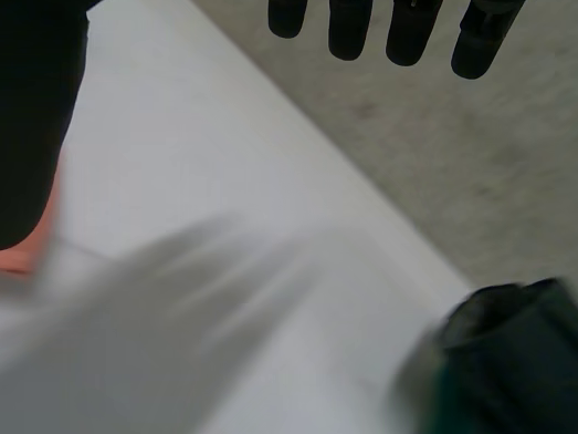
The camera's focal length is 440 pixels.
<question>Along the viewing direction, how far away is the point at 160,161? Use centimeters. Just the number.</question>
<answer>32</answer>
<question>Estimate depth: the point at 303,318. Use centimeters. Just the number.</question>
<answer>31</answer>
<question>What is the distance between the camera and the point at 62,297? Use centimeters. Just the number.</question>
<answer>20</answer>
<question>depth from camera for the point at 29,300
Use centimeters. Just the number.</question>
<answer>19</answer>
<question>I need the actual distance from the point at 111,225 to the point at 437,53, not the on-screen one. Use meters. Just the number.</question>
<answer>0.52</answer>
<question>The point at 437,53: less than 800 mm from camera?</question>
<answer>yes</answer>
